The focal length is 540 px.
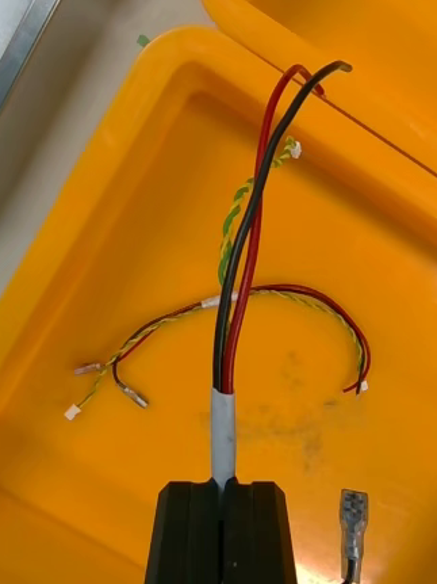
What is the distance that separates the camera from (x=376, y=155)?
22.1cm

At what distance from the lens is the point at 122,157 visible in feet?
0.732

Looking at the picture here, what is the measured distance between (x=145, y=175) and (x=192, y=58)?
87 mm

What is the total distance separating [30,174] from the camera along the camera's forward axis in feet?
0.957

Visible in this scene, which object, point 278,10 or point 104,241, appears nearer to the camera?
point 278,10

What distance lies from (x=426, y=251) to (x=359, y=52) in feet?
0.374

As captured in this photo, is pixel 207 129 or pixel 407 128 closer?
pixel 407 128

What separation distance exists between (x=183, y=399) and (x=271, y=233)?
0.359ft

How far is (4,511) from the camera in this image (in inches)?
13.02

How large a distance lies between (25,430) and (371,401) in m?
0.205

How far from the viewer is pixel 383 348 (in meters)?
0.310

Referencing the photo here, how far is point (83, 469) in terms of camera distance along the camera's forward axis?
0.334m

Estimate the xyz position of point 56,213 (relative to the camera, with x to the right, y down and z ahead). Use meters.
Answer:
(-0.070, -0.034, 0.230)

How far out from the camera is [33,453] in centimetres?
33.1

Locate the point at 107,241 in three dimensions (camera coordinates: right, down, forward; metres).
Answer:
(-0.062, -0.028, 0.296)

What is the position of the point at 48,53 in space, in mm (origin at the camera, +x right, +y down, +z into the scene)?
(-91, -127, 274)

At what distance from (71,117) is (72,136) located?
0.40 inches

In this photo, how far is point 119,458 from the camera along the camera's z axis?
331 millimetres

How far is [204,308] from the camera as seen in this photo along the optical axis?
30.4cm

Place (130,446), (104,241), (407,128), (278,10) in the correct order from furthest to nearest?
1. (130,446)
2. (104,241)
3. (278,10)
4. (407,128)

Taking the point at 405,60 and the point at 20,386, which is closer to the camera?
the point at 405,60

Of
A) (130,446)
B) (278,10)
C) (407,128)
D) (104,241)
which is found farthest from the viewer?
(130,446)

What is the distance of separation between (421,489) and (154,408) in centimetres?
16.9
